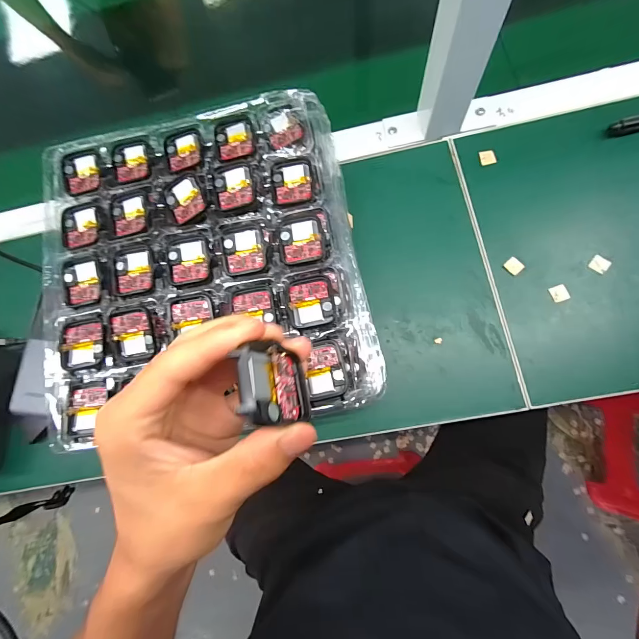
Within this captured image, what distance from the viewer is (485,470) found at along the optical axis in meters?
0.466

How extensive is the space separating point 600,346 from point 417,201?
228 mm

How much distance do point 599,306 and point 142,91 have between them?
4.204ft

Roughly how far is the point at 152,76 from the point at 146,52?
61 millimetres

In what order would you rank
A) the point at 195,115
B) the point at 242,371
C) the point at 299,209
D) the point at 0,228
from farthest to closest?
the point at 0,228
the point at 195,115
the point at 299,209
the point at 242,371

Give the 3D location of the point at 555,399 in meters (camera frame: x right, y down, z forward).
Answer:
(0.223, 0.076, 0.314)

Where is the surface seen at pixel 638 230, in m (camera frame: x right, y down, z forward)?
(0.320, -0.089, 0.335)

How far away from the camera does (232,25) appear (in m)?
0.824

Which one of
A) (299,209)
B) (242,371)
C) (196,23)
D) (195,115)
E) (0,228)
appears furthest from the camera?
(196,23)

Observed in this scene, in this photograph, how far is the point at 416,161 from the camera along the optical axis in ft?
1.226

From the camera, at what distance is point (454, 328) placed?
33.4 centimetres

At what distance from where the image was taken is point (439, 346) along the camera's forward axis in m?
0.333

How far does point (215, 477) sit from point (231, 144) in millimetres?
286

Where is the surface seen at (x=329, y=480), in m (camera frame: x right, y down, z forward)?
(0.017, 0.267, 0.545)

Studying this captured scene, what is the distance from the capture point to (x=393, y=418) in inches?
12.69

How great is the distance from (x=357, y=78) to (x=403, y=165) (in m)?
0.555

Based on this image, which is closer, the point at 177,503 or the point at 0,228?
the point at 177,503

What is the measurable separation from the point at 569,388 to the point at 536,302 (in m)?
0.087

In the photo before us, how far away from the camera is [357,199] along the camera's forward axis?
374 millimetres

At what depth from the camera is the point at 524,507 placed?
0.453 m

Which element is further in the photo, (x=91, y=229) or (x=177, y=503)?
(x=91, y=229)

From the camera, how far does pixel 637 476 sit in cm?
86.3

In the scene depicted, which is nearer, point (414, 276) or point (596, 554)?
point (414, 276)
